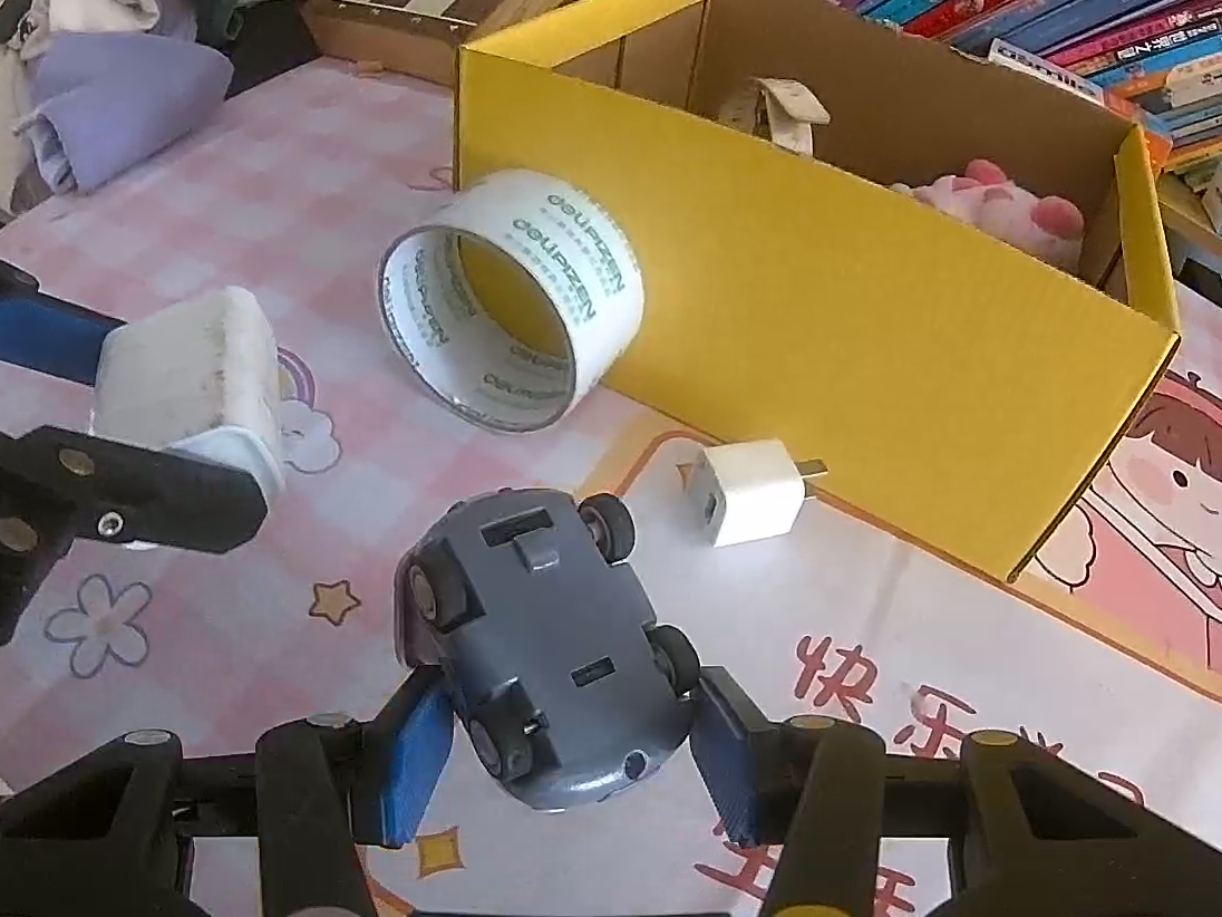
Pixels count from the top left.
Need to know the nearer one: the box at <962, 383> or the grey toy car.
The grey toy car.
Before I pick it up, is the grey toy car wider than 5cm? Return a boolean.
False
Determine the length of the grey toy car.
Around 5.3cm.
Based on this photo, what's the distance between the grey toy car at <572, 689> and the box at <962, 383>?
Around 16.5cm.
